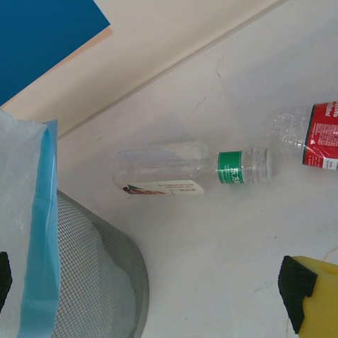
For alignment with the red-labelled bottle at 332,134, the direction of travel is right.
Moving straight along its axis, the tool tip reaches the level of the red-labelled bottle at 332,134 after 7.9 inches.
